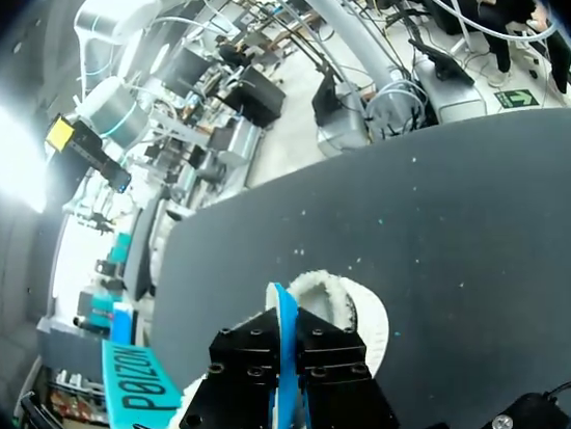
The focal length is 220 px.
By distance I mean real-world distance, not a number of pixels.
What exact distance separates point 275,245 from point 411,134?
190 millimetres

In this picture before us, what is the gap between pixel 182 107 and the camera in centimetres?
204.9

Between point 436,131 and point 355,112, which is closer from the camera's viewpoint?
point 436,131

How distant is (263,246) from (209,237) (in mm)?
169

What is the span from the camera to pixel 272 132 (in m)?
1.98

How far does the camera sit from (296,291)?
0.14 metres

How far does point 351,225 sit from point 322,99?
841 mm

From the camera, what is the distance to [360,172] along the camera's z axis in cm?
20.4

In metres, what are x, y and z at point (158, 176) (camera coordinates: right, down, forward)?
(-2.223, -0.714, 3.363)

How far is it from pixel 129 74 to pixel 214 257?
17.057 feet

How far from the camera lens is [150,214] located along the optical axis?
1203mm

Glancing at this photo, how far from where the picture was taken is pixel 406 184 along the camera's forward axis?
0.17 metres

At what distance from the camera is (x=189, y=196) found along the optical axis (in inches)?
115.30

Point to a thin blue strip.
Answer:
(288, 336)

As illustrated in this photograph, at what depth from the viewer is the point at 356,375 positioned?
0.06m

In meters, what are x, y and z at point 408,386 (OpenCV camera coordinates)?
(0.086, 0.116, 0.098)

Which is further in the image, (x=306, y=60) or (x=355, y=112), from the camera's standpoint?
(x=306, y=60)

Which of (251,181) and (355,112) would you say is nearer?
(355,112)
